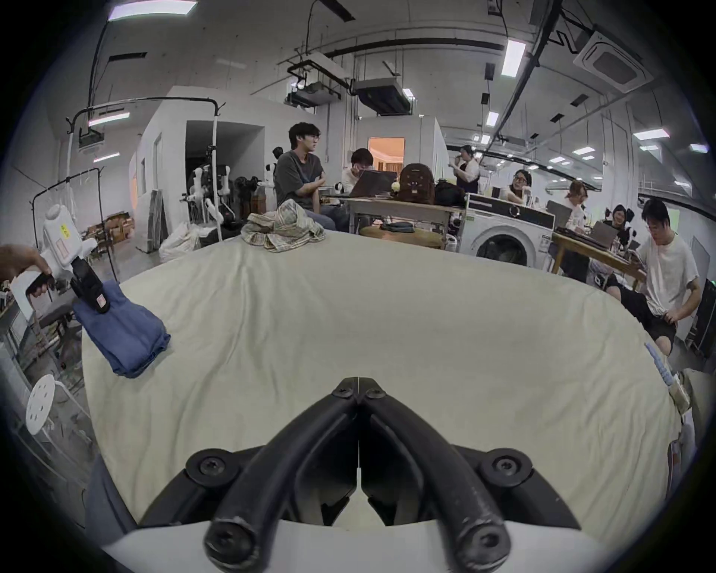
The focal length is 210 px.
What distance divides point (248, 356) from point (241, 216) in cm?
495.2

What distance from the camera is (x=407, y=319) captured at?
0.395 m

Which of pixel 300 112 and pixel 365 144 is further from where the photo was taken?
pixel 365 144

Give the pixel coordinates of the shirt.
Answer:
[123,341]

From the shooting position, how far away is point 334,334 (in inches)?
13.74

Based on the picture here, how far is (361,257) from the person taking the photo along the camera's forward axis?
0.713m

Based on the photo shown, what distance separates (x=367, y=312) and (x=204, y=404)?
12.66 inches

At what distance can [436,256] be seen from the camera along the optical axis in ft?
2.621

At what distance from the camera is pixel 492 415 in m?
0.202

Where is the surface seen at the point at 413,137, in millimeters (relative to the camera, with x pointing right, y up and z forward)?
(1559, 4177, 4849)

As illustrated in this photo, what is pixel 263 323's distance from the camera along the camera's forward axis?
14.11 inches

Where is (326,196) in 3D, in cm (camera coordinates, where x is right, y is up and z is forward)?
(-22.7, 65.1, 143.3)

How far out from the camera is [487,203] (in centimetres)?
103.3

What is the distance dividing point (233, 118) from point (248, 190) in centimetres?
165.6

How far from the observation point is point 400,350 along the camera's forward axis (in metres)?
0.320

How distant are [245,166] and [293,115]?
72.21 inches

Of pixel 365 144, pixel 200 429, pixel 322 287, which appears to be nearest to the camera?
pixel 200 429

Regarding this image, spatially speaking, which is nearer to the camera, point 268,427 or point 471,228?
point 268,427
